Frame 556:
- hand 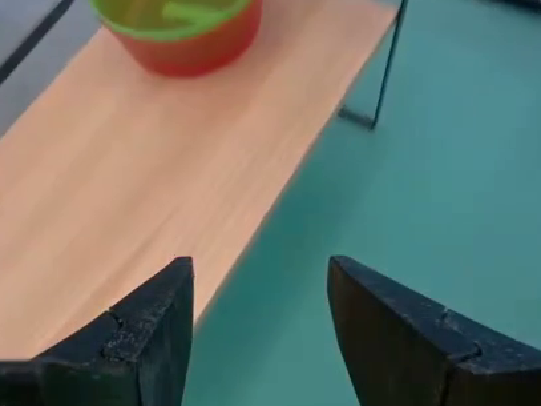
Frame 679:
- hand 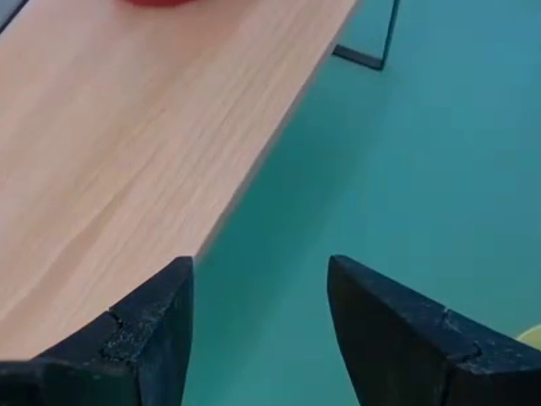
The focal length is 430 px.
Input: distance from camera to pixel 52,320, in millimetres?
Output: 192 mm
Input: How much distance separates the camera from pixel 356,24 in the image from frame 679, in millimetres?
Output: 421 mm
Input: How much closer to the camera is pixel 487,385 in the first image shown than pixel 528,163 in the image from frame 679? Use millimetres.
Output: 298 mm
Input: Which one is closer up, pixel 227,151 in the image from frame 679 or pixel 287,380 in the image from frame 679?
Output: pixel 227,151 in the image from frame 679
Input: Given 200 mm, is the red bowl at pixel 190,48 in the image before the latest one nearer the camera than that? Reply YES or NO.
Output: NO
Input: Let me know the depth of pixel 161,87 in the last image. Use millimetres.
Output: 234 mm
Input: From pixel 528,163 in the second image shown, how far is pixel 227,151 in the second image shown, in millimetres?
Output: 257 mm
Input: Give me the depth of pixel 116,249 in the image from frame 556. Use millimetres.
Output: 248 mm
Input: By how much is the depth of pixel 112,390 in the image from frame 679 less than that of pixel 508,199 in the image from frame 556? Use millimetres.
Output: 352 mm
